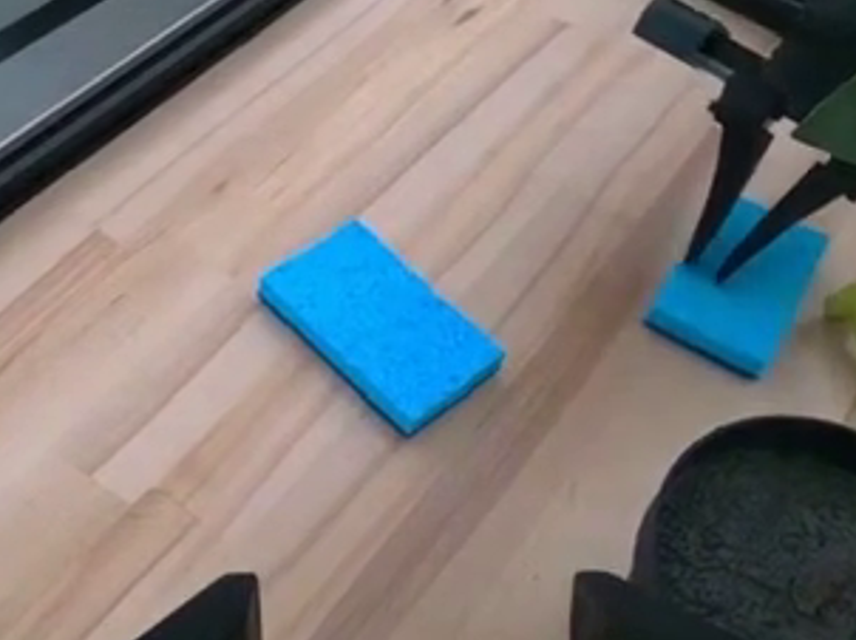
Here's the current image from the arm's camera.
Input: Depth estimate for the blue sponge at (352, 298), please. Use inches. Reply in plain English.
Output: From the viewpoint of this photo, the blue sponge at (352, 298) is 16.8 in away.
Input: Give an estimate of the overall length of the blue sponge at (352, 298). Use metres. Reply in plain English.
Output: The estimated length of the blue sponge at (352, 298) is 0.102 m.
